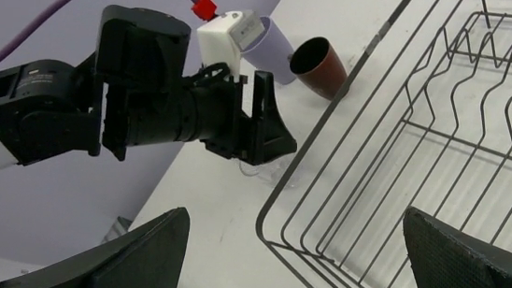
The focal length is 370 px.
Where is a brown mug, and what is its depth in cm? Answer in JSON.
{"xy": [321, 72], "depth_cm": 50.7}
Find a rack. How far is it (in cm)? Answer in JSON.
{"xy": [469, 129], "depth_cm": 42.2}
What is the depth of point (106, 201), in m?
0.752
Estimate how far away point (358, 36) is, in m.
0.610
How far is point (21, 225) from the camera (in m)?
0.665
